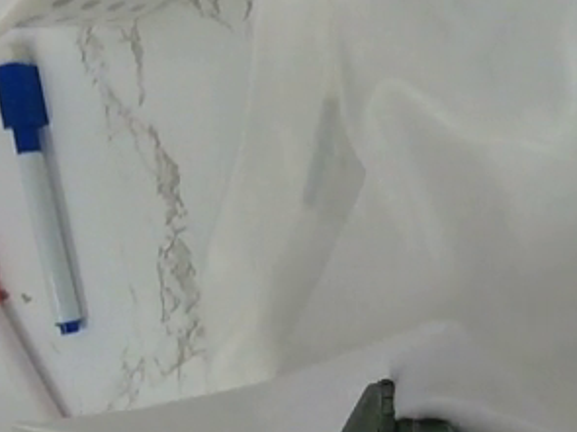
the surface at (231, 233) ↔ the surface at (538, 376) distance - 0.119 meters.
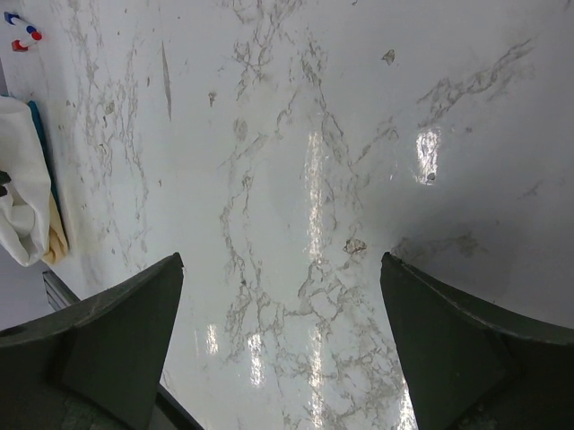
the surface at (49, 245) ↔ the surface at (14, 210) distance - 0.074 meters.
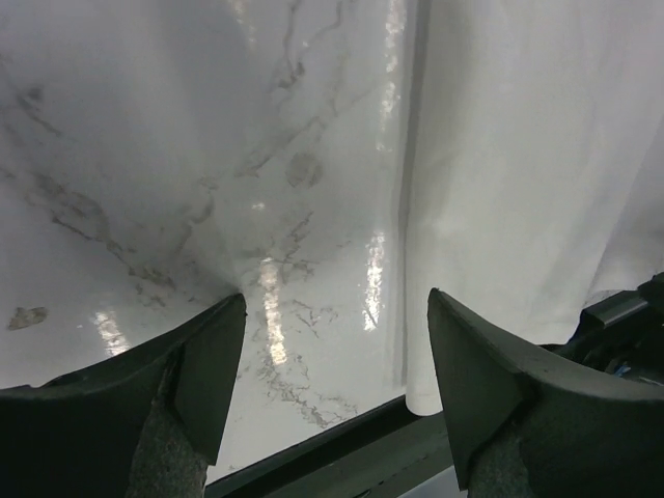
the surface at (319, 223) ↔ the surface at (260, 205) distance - 0.024 meters.
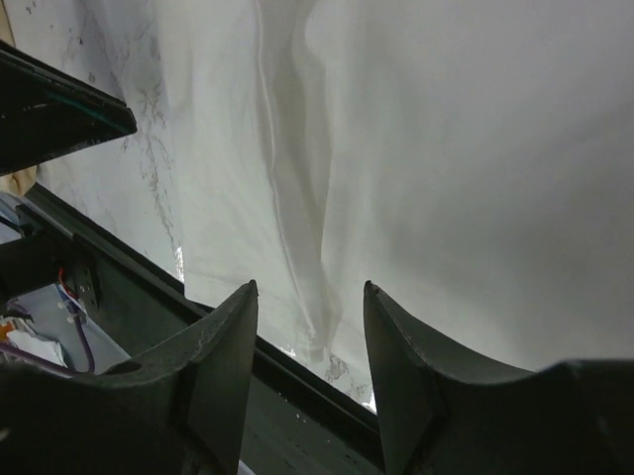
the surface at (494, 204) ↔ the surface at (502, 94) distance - 0.037 meters.
